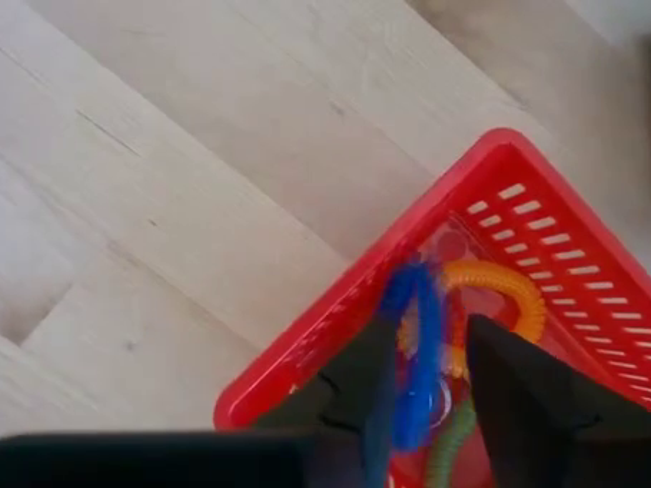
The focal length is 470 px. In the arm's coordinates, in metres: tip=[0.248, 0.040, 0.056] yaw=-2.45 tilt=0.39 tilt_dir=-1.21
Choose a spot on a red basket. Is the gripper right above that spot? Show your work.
Red basket: pixel (584, 256)
Spot straight below the gripper: (411, 315)
Gap right in the picture ≈ 0.053 m
Gap up in the picture ≈ 0.018 m
Picture right, in the arm's axes = (cos(yaw), sin(yaw)) = (cos(-2.45), sin(-2.45)) = (-0.770, -0.638)
Picture up, in the arm's axes = (-sin(yaw), cos(yaw)) = (0.638, -0.770)
Move = gap right · picture right + gap up · picture up = 0.053 · (-0.770, -0.638) + 0.018 · (0.638, -0.770) = (-0.029, -0.048) m
Target = tip + move = (0.248, 0.040) + (-0.029, -0.048) = (0.219, -0.008) m
Distance to move = √((-0.029)² + (-0.048)²) = 0.056 m
Lined up (within 0.02 m)? 0.056 ≥ 0.02, so no
